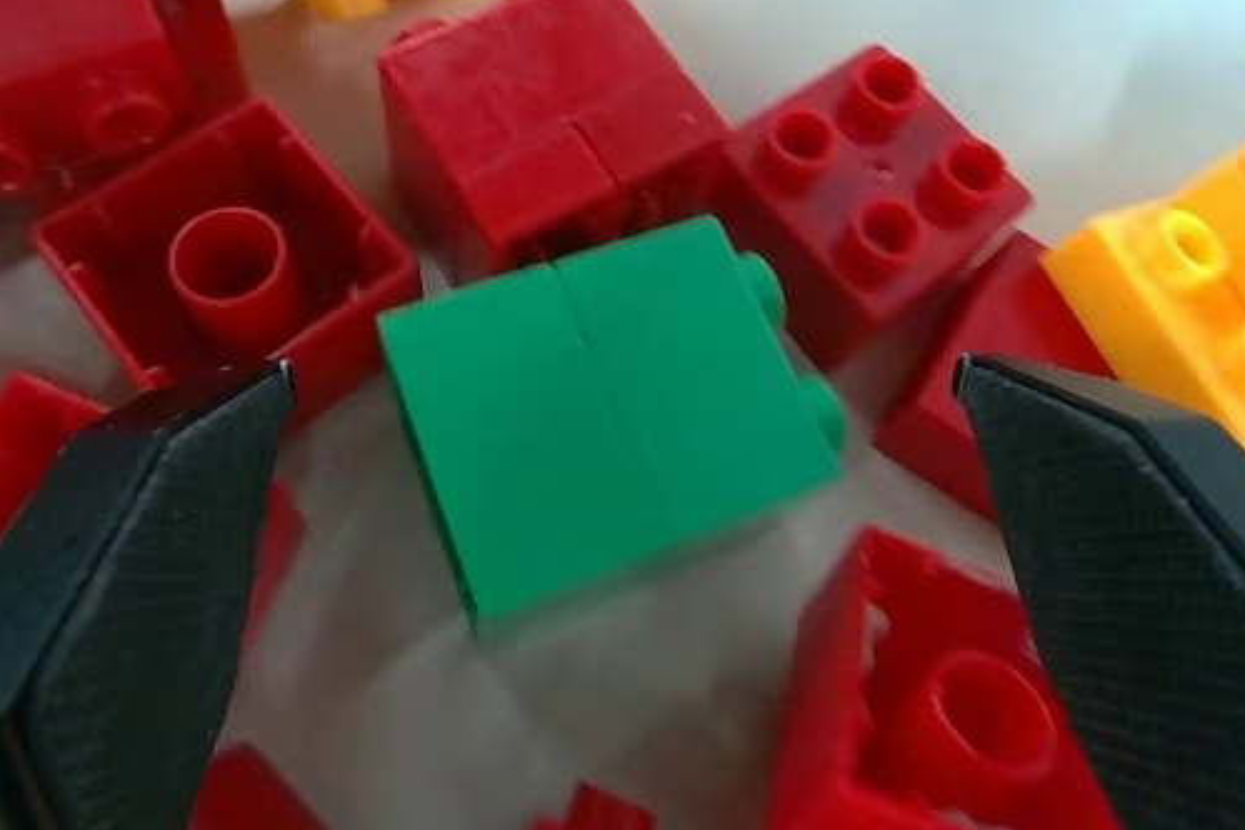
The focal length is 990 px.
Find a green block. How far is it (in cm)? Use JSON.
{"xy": [611, 411], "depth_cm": 10.0}
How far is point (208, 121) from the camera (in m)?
0.123
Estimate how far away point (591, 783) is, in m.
0.106
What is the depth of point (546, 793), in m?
0.107
